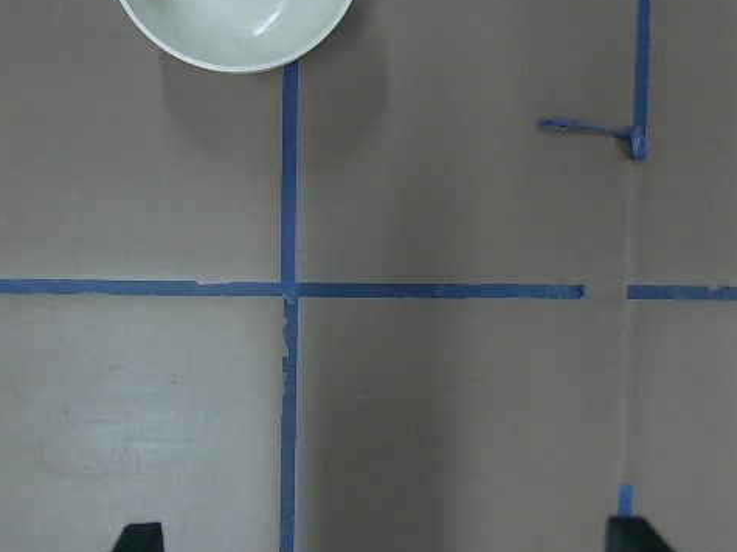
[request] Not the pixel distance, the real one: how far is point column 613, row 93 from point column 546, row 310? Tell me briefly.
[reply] I get 6.3in.
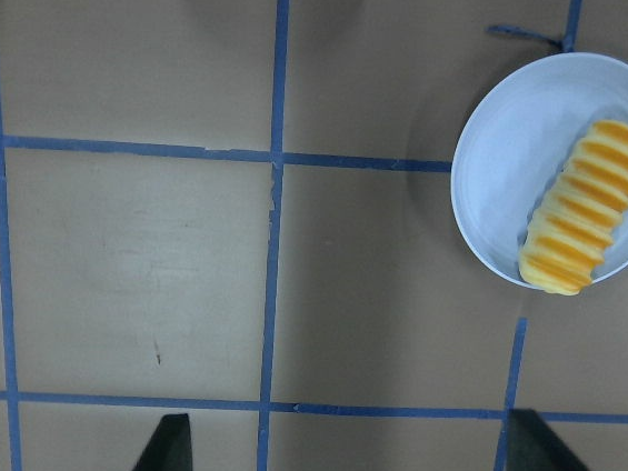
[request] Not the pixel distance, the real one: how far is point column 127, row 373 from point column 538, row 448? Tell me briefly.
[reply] I get 17.3in.
